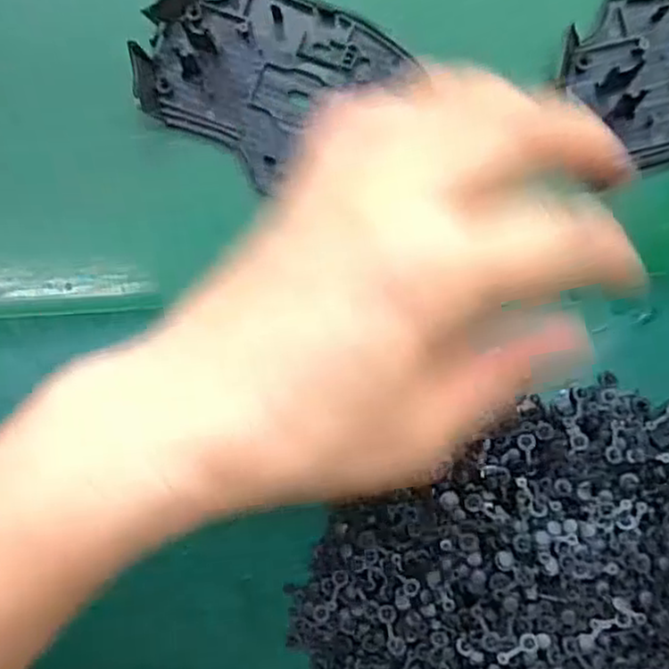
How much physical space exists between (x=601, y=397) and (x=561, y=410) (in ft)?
0.050

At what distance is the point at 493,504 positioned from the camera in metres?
0.237

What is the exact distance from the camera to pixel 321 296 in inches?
6.34

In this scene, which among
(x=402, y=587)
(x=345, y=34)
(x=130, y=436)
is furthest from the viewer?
(x=345, y=34)

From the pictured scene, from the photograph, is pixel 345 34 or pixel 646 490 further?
pixel 345 34

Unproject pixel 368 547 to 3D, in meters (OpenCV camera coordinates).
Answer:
(0.012, 0.077, 0.247)

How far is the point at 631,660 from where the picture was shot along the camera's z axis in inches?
9.09

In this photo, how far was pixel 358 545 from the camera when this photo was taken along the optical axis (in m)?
0.249

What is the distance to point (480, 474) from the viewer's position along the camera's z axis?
245 mm

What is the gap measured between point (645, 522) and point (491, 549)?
5.4 cm

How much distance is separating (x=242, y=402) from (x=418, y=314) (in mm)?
44

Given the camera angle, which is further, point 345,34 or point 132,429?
point 345,34

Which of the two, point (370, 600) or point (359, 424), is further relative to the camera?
point (370, 600)

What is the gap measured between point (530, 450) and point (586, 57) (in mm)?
150

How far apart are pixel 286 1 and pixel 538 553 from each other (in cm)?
22.7

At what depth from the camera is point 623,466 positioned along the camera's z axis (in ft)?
0.796

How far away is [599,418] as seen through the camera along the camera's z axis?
0.827 ft

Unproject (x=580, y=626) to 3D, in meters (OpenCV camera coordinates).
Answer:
(0.081, 0.097, 0.226)

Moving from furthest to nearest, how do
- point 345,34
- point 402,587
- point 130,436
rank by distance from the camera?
point 345,34, point 402,587, point 130,436

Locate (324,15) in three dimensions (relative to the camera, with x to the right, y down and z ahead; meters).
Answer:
(-0.004, -0.122, 0.288)

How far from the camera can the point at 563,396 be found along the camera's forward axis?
10.20 inches

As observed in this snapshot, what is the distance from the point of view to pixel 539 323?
193 mm

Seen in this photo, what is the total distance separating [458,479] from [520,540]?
0.030 meters
